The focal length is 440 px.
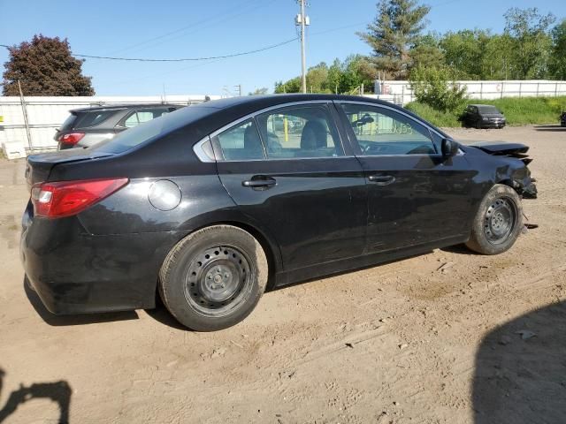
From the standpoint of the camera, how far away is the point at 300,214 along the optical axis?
316 centimetres

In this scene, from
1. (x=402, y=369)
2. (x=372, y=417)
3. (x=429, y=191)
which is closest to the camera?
(x=372, y=417)

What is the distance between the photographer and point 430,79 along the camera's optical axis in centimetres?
3247

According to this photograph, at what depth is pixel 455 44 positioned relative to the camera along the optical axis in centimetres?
7306

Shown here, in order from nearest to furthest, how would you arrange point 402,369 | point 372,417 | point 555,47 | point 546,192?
point 372,417
point 402,369
point 546,192
point 555,47

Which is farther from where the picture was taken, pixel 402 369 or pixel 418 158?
pixel 418 158

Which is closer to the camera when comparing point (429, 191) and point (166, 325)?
point (166, 325)

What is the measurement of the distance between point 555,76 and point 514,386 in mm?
76032

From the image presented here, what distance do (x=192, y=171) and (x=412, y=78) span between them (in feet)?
112

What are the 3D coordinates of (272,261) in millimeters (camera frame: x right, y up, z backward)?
(-74, -365, -3217)

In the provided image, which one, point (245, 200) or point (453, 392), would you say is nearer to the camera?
point (453, 392)

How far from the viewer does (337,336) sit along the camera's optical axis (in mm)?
2971

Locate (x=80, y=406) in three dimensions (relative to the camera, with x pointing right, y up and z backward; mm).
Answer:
(-1061, -1019, -2299)

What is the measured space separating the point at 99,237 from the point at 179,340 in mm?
885

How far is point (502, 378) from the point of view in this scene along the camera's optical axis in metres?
2.48

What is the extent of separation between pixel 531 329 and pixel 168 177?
263 centimetres

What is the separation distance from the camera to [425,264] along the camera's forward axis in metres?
4.28

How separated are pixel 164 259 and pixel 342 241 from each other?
1.36 m

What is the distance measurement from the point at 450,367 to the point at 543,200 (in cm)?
538

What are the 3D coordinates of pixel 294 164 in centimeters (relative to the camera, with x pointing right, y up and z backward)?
(9, 34, -320)

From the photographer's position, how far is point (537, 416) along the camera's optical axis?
2162mm

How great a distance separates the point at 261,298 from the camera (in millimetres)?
3545

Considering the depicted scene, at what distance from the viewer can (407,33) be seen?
54594mm
